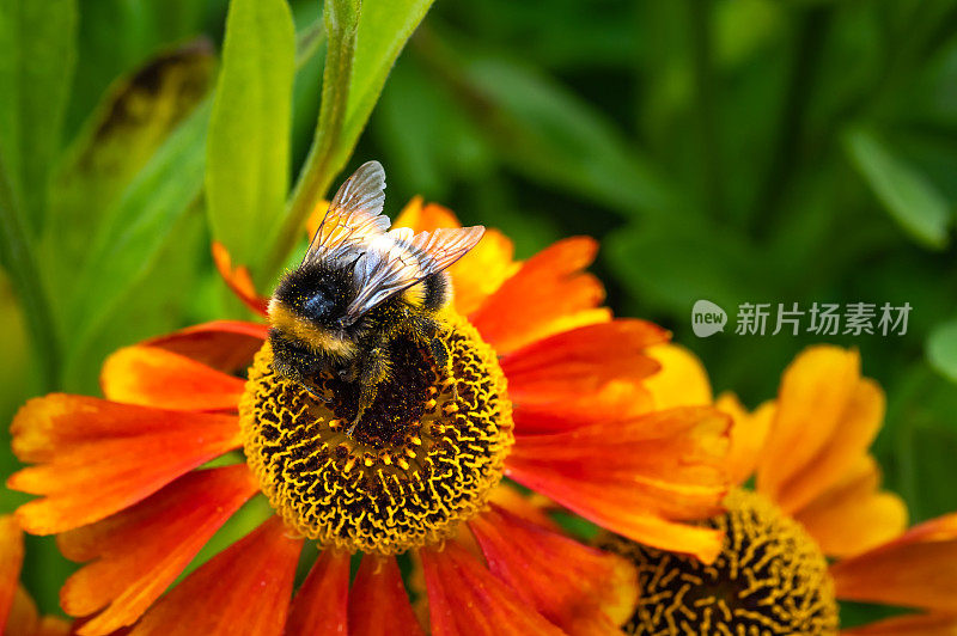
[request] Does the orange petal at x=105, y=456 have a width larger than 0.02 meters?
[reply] no
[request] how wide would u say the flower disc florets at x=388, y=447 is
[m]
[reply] Somewhere near 0.019 meters.
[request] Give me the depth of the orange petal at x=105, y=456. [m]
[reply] Roughly 0.127 meters.
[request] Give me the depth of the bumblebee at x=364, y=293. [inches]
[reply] Somewhere near 4.7 inches.
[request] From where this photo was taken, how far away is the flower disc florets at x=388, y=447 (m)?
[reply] I'd estimate 0.124 meters.
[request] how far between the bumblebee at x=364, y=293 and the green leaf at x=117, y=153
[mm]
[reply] That's roughly 46 millimeters.
